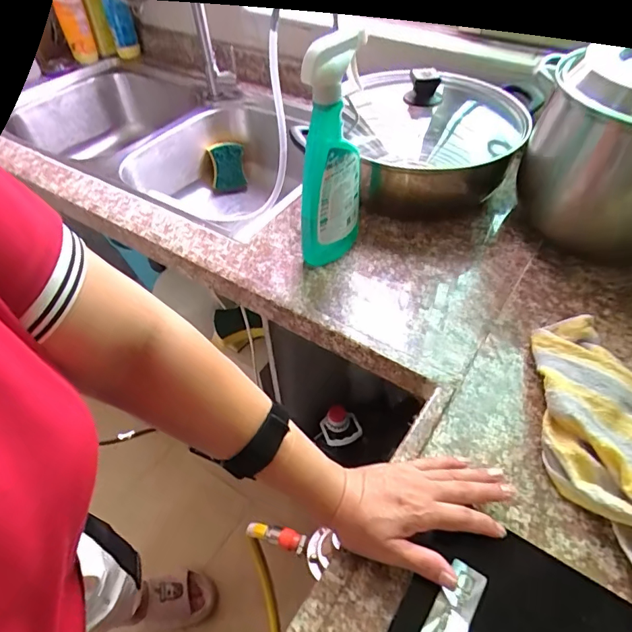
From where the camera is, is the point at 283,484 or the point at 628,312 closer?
the point at 283,484

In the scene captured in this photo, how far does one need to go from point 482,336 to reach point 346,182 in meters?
0.245

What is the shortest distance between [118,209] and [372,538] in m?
0.605

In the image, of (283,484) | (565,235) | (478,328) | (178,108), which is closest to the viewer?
(283,484)

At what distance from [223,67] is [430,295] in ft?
2.198

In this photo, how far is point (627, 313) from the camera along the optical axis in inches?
22.88

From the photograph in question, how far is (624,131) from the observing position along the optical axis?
1.788 feet

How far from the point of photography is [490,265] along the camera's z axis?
63.3 centimetres

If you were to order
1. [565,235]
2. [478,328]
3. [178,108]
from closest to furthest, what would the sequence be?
[478,328]
[565,235]
[178,108]

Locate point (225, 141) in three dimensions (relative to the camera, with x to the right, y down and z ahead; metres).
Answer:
(-0.188, -0.361, 0.967)

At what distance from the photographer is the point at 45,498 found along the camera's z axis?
0.213 m

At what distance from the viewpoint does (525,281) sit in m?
0.617

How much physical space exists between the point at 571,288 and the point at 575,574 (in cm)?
35.6

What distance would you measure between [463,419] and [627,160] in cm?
38.2

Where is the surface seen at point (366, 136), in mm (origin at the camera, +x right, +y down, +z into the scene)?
(82, -292, 759)

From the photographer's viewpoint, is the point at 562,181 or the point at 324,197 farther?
the point at 562,181

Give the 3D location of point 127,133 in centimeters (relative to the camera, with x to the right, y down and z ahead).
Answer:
(-46.9, -45.4, 115.6)

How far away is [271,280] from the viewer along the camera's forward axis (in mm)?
620

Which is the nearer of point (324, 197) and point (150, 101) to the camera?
point (324, 197)

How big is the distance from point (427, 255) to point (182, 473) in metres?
0.940

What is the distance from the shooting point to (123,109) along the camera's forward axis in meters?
1.112

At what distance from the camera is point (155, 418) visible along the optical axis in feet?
1.085

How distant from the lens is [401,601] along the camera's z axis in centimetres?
37.5
